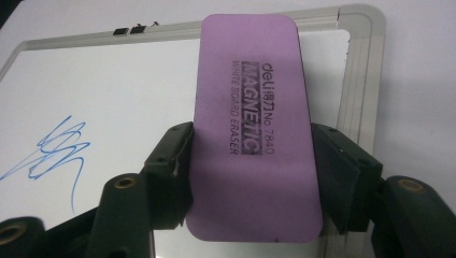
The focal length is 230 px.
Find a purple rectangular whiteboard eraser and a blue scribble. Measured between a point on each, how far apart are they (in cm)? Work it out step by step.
Purple rectangular whiteboard eraser: pixel (254, 183), depth ≈ 8.5 cm
Blue scribble: pixel (59, 147), depth ≈ 20.7 cm
Difference in the image plane ≈ 16.0 cm
Depth difference = 20.7 - 8.5 = 12.2 cm
Total distance = √(difference in the image plane² + depth difference²) = √(16.0² + 12.2²) = 20.1 cm
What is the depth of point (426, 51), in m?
0.12
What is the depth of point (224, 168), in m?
0.09
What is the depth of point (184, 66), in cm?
18.3
